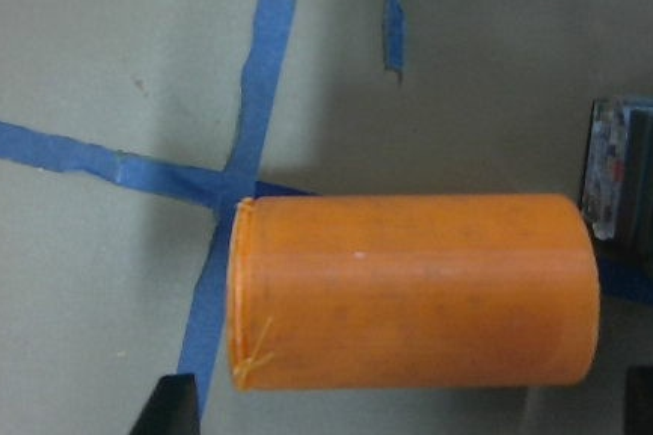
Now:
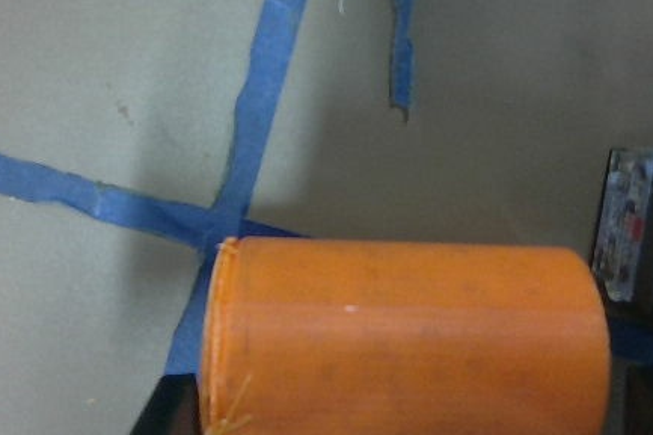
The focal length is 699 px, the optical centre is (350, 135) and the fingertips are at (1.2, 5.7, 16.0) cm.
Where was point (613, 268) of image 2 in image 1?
[598, 209]
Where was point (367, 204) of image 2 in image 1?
[370, 163]
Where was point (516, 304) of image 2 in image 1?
[511, 245]
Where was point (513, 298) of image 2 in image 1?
[508, 240]
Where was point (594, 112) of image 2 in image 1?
[577, 66]
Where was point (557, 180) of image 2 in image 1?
[545, 132]
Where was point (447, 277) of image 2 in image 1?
[447, 224]
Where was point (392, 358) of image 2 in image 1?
[400, 298]
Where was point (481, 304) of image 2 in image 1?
[479, 246]
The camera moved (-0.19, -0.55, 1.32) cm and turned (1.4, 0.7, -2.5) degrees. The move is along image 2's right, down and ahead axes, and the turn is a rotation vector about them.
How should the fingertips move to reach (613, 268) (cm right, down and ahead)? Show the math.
In image 1: (598, 209)
Lens distortion: small
Corrected for the turn = (598, 209) rotated by (-1.4, -0.7, 2.5) degrees = (585, 237)
Parallax in y = 237 - 268 = -31 px
Pixels from centre = 237 - 135 = 102 px
Depth = (focal length * move down - pixels from centre * move ahead) / parallax = (699 * (-0.55) - 102 * 1.32) / (-31) = (-384.45 - 134.64) / (-31) = -519.09 / (-31) = 16.7 cm
Right of the camera = (x - centre x) * depth / focal length = (613 - 350) * 16.7 / 699 = 6.3 cm
Down from the camera = (y - centre y) * depth / focal length = (268 - 135) * 16.7 / 699 = 3.2 cm
Offset = (right, down, depth) - fingertips = (6.3, 3.2, 16.7) - (1.2, 5.7, 16.0) = (5.1, -2.5, 0.7) cm
Would closing now pinch that exact spot? no
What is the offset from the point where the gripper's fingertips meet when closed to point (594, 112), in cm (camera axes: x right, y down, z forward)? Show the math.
In image 1: (577, 66)
Lens distortion: small
Corrected for the turn = (577, 66) rotated by (-1.4, -0.7, 2.5) degrees = (570, 93)
Parallax in x = 570 - 594 = -24 px
Pixels from centre = 570 - 350 = 220 px
Depth = (focal length * move right - pixels from centre * move ahead) / parallax = (699 * (-0.19) - 220 * 1.32) / (-24) = (-132.81 - 290.4) / (-24) = -423.21 / (-24) = 17.6 cm
Right of the camera = (x - centre x) * depth / focal length = (594 - 350) * 17.6 / 699 = 6.1 cm
Down from the camera = (y - centre y) * depth / focal length = (112 - 135) * 17.6 / 699 = -0.6 cm
Offset = (right, down, depth) - fingertips = (6.1, -0.6, 17.6) - (1.2, 5.7, 16.0) = (4.9, -6.3, 1.6) cm
Would closing now pinch that exact spot? no
